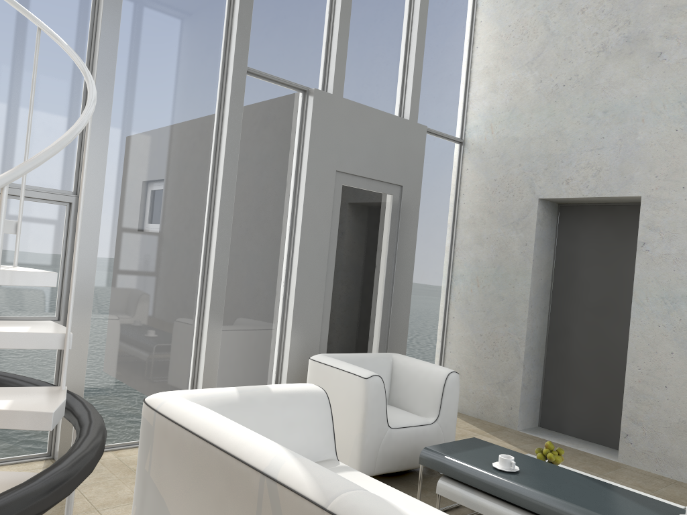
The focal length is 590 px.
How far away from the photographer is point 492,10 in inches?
233

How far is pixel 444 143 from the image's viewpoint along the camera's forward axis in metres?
5.90

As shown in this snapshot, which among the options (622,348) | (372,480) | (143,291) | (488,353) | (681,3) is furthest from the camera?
(488,353)

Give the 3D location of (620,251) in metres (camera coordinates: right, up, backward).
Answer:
(2.39, 0.05, -5.13)

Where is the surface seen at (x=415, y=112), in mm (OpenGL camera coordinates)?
(659, 1322, -5440)

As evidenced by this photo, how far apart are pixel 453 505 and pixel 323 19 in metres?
3.73

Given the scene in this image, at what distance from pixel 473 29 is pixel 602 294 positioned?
2.93 m

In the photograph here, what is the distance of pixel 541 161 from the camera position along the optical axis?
212 inches

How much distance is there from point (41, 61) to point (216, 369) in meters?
2.25

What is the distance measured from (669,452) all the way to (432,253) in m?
2.59

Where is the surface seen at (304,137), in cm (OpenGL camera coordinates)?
(-31, 95, -471)

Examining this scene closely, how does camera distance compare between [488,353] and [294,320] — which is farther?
[488,353]

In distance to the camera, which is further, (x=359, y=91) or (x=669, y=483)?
(x=359, y=91)

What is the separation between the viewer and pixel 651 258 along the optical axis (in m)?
4.60

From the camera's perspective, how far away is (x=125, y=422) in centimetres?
393

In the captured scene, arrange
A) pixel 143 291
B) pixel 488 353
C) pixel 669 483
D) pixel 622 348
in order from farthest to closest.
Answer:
1. pixel 488 353
2. pixel 622 348
3. pixel 669 483
4. pixel 143 291

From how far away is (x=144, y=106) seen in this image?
3.90m

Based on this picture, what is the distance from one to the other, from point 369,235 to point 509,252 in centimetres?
138

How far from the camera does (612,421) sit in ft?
16.6

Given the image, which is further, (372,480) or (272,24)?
(272,24)

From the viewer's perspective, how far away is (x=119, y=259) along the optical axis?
3.85 m

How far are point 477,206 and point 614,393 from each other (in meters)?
2.09

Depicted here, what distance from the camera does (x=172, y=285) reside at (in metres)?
4.10
